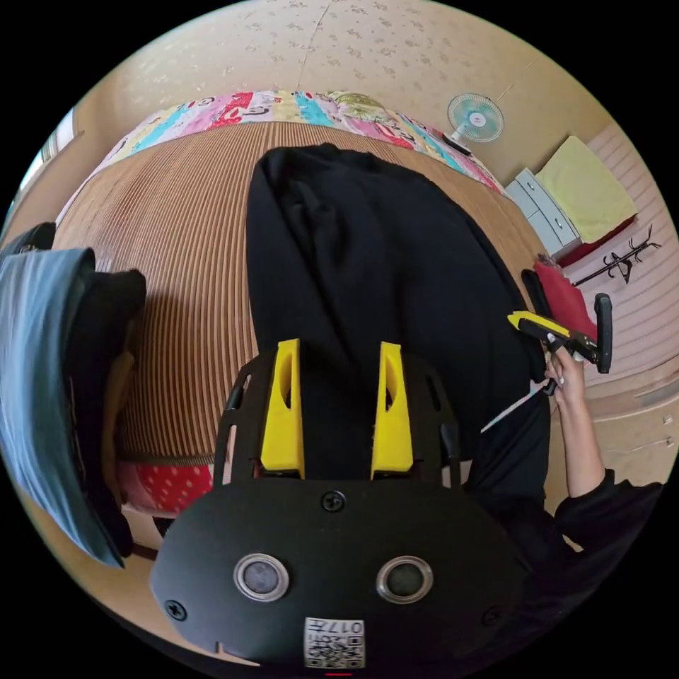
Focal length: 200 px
What depth does the camera see the spot at pixel 450,194 at, in inches?
23.1 in

how far the spot at pixel 450,194 from the spot at pixel 501,245
Use inches.
11.4 in

How far is the spot at pixel 480,200 from me, looking through this camera, in inches?
26.8 in

Judging from the image, how far is the spot at pixel 469,186 from the spot at pixel 480,200, in inches?
4.7 in

Which one is farther, camera-wise: the spot at pixel 506,250 or the spot at pixel 193,369?
the spot at pixel 506,250

